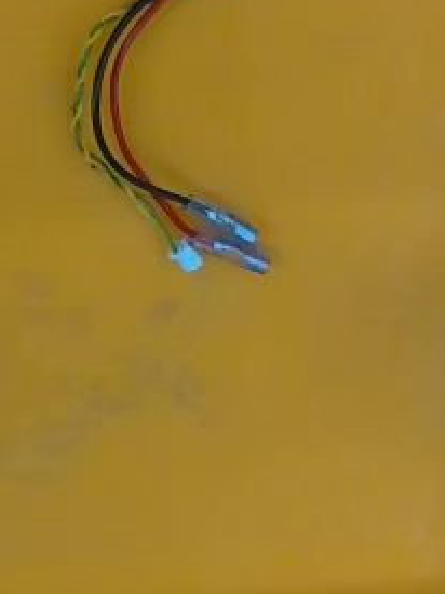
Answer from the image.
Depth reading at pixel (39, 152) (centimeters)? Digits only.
21.8
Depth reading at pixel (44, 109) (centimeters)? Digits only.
21.2
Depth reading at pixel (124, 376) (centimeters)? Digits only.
25.5
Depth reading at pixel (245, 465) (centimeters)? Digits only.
27.6
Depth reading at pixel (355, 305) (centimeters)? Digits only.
24.9
